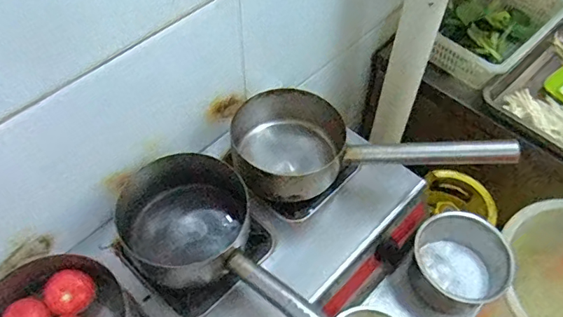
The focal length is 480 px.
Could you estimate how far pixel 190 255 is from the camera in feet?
2.330

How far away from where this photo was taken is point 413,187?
809 millimetres

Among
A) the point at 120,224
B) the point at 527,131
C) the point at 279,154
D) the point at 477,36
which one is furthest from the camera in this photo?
the point at 477,36

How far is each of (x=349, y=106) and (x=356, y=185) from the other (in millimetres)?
430

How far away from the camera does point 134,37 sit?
64.7 centimetres

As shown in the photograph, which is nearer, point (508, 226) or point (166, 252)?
point (166, 252)

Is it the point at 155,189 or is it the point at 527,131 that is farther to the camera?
the point at 527,131

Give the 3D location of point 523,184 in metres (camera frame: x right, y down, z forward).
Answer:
(0.517, 0.055, 1.035)

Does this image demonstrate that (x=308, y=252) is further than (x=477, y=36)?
No

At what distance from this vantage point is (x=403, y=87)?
101.2 cm

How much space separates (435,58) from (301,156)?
479 mm

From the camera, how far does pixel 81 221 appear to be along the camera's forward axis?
0.706 meters

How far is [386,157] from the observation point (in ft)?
2.365

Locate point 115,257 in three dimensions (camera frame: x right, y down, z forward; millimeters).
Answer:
(-247, 148, 722)

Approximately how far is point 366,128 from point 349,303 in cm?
57.7

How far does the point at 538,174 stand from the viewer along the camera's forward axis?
1004 mm

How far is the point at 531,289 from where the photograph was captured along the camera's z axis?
3.364 feet

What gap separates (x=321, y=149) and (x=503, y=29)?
665 mm

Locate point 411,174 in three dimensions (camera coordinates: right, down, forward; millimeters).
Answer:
(217, 27, 807)

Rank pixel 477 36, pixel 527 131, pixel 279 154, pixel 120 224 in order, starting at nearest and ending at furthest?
pixel 120 224 → pixel 279 154 → pixel 527 131 → pixel 477 36

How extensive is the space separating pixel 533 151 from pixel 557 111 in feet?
0.366

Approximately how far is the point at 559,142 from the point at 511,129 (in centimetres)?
9.0

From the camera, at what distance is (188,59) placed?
74.8 cm
